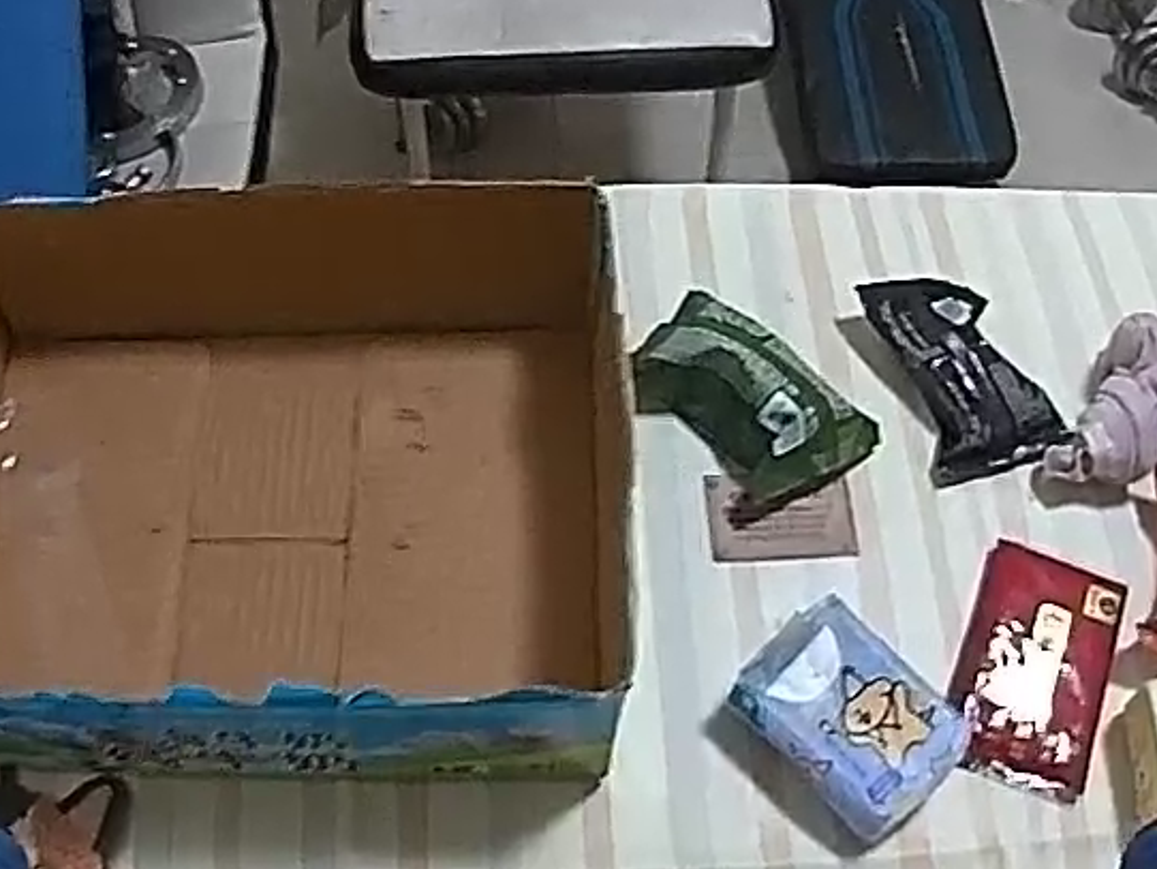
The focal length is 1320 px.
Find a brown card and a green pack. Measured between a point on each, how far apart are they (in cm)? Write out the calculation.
Brown card: at (785, 529), depth ≈ 63.5 cm
Green pack: at (753, 407), depth ≈ 64.8 cm
Difference across the image ≈ 6.1 cm
Depth difference = 64.8 − 63.5 = 1.3 cm
Distance = √(difference across the image² + depth difference²) = √(6.1² + 1.3²) = 6.2 cm
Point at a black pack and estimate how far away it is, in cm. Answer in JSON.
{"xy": [957, 382], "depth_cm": 66.3}
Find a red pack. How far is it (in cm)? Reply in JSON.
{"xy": [1038, 666], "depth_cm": 59.4}
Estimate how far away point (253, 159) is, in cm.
115.4
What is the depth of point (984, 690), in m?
0.588
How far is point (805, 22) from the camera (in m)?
1.677
